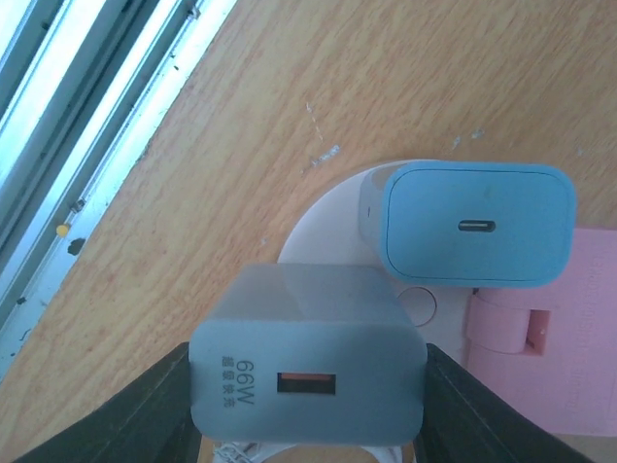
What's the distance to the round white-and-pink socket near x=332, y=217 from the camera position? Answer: About 15 centimeters
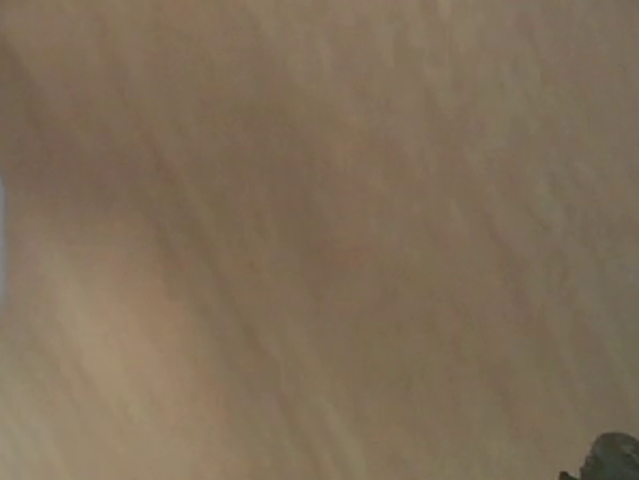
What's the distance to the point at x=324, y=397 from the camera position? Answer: About 19 centimeters
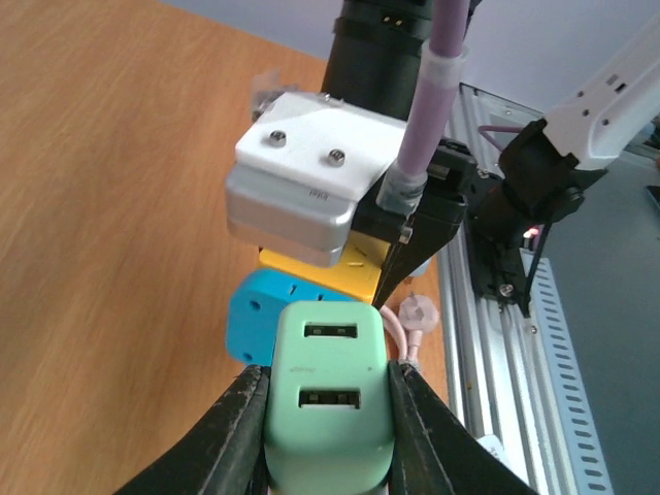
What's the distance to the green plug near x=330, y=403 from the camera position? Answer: About 9 centimeters
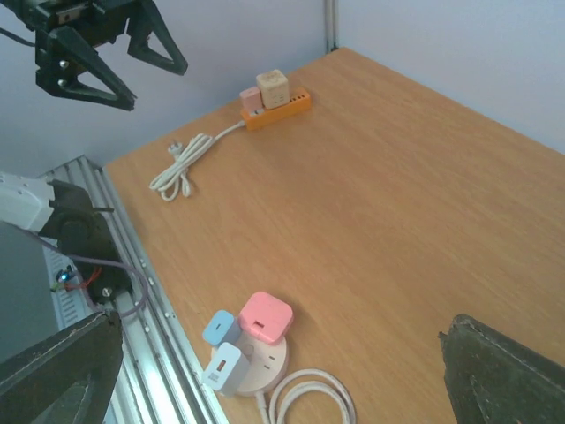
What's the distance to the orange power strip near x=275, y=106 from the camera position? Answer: About 76 centimeters
